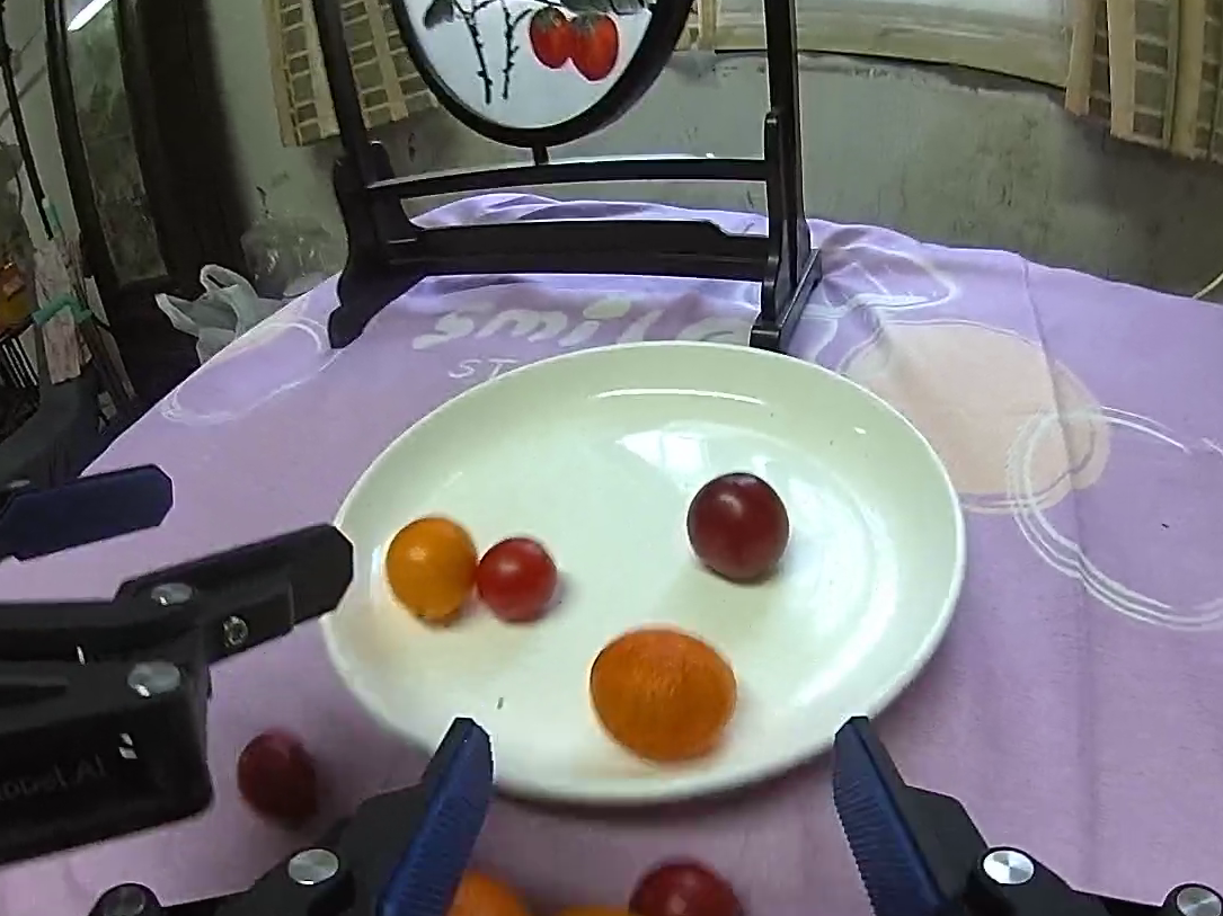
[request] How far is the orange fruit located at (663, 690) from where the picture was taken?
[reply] 8 inches
